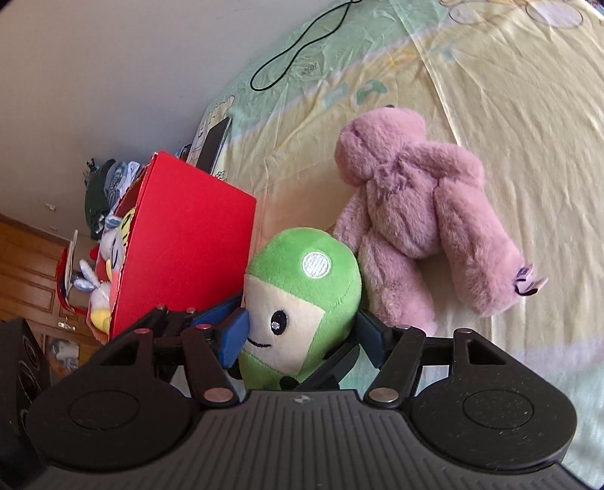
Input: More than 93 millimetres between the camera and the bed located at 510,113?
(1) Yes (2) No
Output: (1) Yes
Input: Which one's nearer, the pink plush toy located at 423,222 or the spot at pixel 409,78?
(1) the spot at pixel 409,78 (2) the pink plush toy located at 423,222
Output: (2) the pink plush toy located at 423,222
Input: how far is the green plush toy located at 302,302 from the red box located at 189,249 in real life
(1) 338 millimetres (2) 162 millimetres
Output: (2) 162 millimetres
